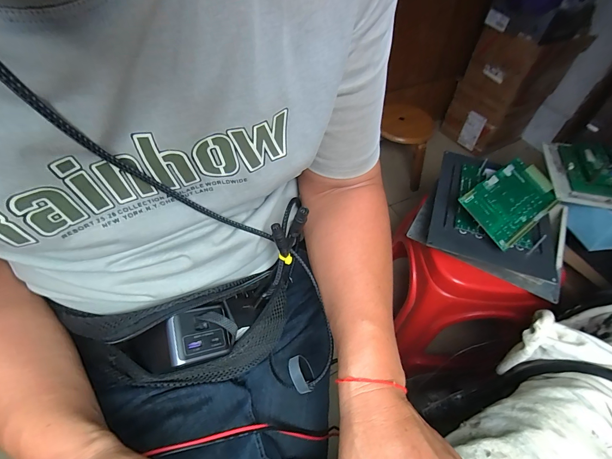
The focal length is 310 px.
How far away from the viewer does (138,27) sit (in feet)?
0.51

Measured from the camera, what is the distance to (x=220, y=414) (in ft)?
1.10

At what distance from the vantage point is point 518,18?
1.04 meters

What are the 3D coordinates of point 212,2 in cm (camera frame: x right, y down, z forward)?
(-4.5, -11.1, 16.1)

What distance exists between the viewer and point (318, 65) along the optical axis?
8.08 inches

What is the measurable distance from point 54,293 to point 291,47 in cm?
29.7

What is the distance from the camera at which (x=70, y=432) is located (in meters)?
0.23

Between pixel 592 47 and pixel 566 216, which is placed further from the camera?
pixel 592 47

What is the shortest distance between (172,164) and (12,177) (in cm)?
8.0

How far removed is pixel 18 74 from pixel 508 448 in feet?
1.35

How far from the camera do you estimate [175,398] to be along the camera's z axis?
33.2 centimetres

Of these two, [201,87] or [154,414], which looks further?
[154,414]

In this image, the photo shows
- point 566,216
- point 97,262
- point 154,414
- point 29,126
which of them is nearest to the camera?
point 29,126

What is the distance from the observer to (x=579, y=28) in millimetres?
1009

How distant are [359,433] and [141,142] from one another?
23.5 centimetres

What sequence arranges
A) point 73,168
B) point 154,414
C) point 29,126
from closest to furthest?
point 29,126, point 73,168, point 154,414

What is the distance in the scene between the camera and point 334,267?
28.8 cm

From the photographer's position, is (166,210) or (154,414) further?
(154,414)

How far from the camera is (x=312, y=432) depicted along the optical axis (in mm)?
381

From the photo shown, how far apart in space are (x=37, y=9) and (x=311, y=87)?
137 millimetres

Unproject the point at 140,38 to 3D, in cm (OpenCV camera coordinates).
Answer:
(-7.9, -9.1, 16.0)

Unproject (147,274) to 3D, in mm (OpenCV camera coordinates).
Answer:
(-136, 40, 278)

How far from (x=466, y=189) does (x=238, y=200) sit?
1.757 ft
